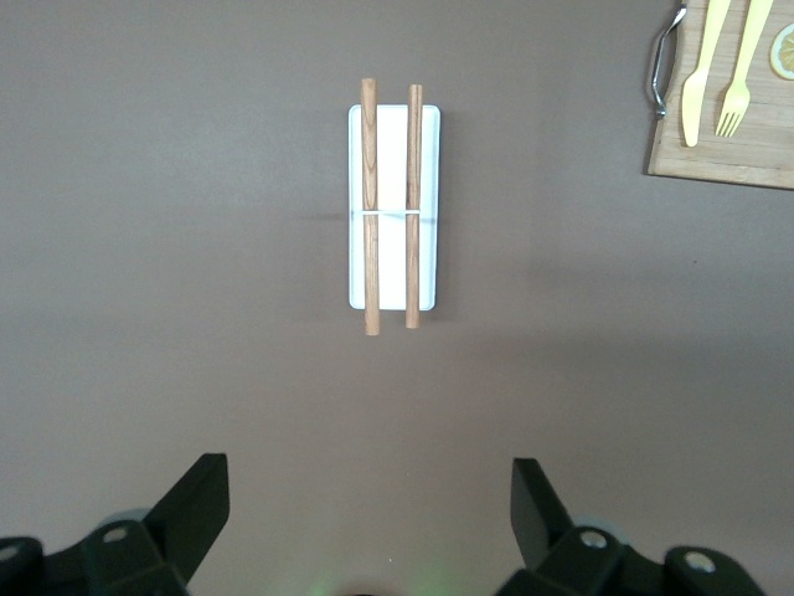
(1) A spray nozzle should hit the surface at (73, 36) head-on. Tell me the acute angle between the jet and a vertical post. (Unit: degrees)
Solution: 0
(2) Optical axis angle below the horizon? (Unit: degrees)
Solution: 79
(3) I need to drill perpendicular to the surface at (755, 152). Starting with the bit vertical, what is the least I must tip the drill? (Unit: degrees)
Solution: 4
